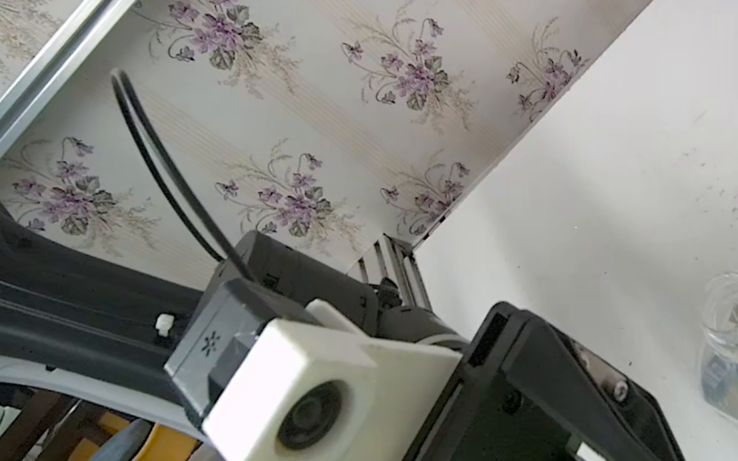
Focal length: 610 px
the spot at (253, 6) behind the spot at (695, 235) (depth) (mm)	231
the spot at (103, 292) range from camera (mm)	343
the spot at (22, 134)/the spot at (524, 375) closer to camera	spot at (524, 375)
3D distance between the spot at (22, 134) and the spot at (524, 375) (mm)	631
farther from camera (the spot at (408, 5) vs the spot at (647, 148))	spot at (408, 5)
